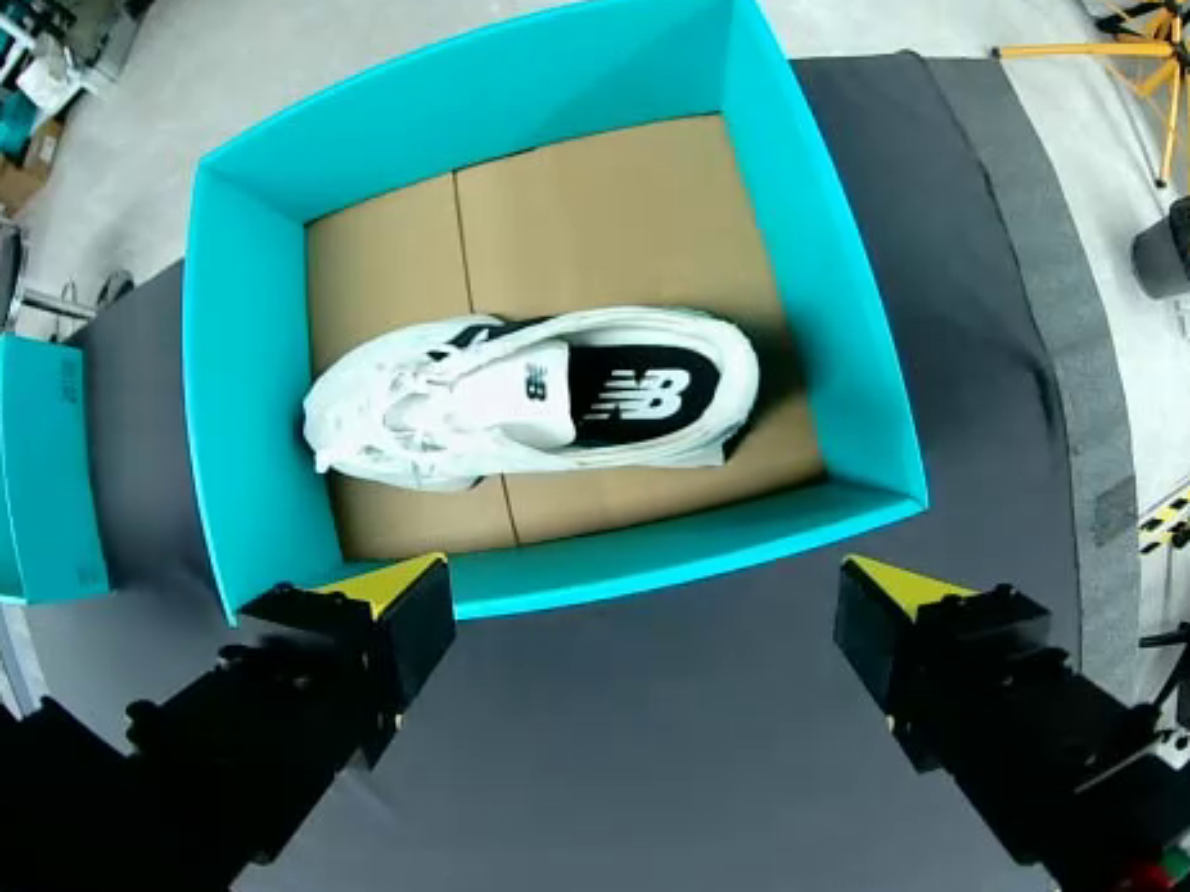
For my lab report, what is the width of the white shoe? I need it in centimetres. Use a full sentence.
Width-wise, the white shoe comes in at 7.7 centimetres.
